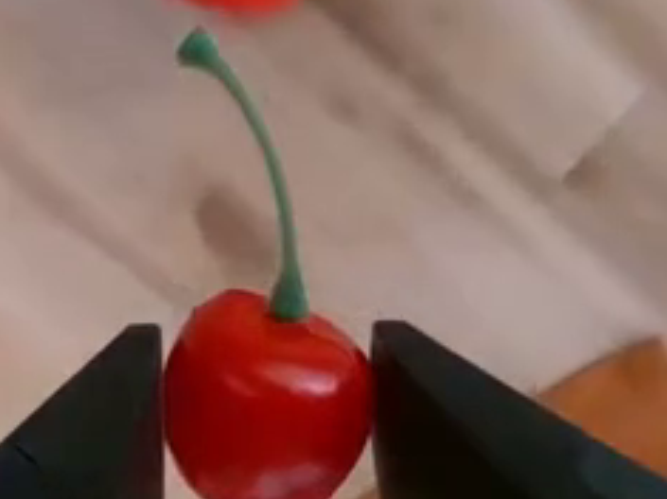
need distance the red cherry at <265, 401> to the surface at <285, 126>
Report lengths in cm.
Just about 17.7 centimetres.
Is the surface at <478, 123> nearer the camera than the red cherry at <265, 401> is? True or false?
false
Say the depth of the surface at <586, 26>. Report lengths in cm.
It's 26.6 centimetres away.
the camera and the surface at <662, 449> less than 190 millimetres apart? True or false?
false
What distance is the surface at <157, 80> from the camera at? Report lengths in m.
I'd say 0.268 metres.
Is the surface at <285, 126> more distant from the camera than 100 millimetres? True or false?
true
